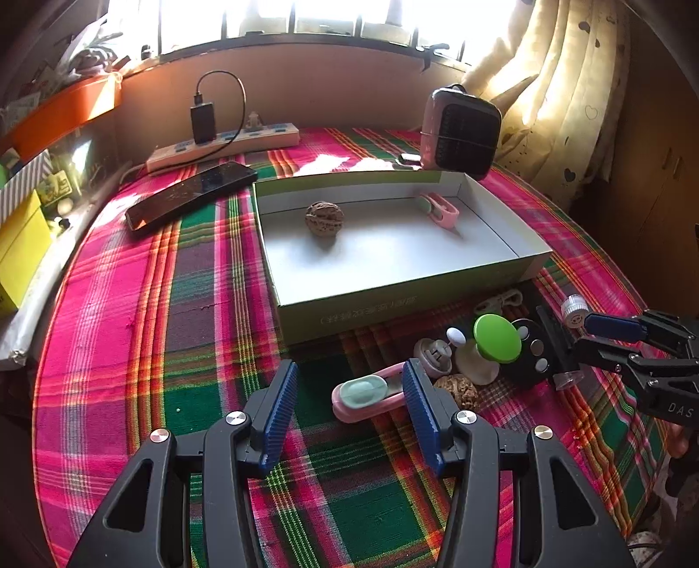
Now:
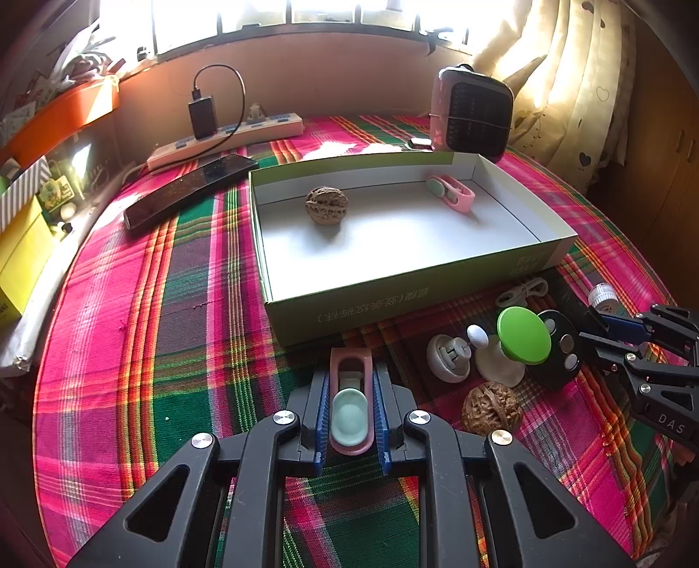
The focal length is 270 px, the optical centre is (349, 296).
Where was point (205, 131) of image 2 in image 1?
[204, 136]
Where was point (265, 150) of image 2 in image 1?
[263, 159]
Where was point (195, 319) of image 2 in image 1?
[204, 319]
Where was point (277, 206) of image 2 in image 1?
[278, 216]
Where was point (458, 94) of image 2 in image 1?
[449, 115]
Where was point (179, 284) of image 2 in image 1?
[185, 285]
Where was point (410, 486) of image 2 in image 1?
[399, 466]
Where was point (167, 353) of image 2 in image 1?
[176, 349]
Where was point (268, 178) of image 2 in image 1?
[270, 190]
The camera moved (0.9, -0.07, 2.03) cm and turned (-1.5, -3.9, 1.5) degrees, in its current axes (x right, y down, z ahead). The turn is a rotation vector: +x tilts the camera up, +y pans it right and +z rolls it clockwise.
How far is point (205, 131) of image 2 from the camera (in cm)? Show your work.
Same point in image 1: (204, 136)
Lens distortion: too large to triangulate
Estimated depth ~ 31.3 cm
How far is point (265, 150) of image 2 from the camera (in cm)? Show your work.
Same point in image 1: (263, 159)
Lens distortion: too large to triangulate
Estimated depth ~ 31.7 cm
